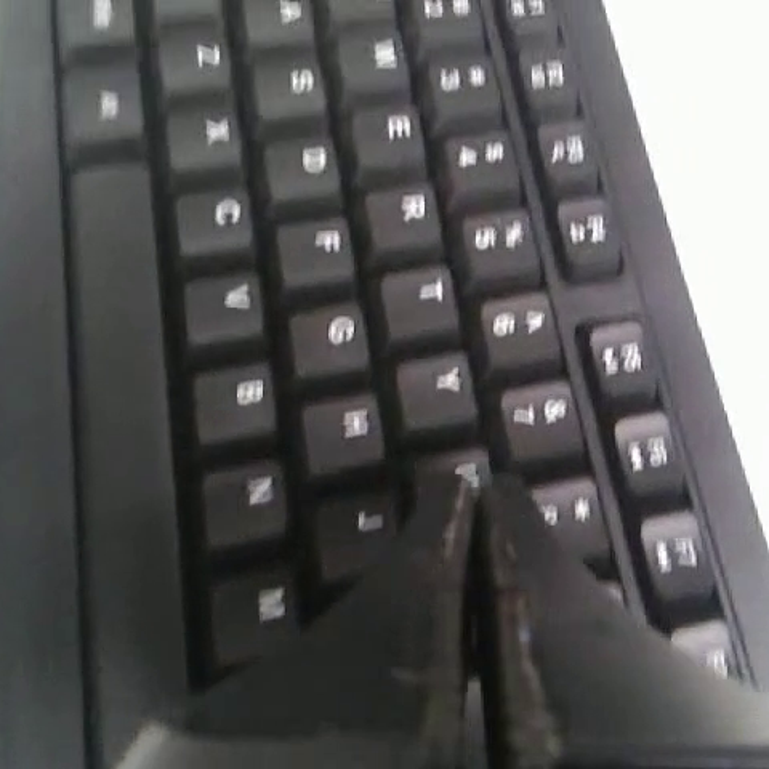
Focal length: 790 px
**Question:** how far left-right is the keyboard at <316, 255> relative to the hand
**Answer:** left by 0.032 metres

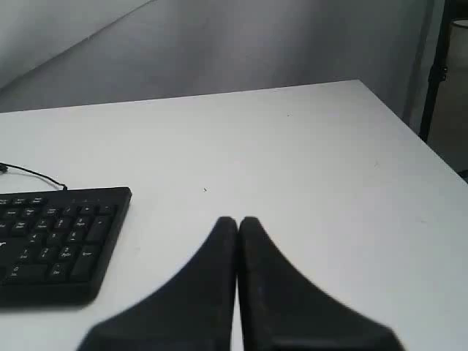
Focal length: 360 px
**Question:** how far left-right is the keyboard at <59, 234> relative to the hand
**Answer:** left by 0.167 metres

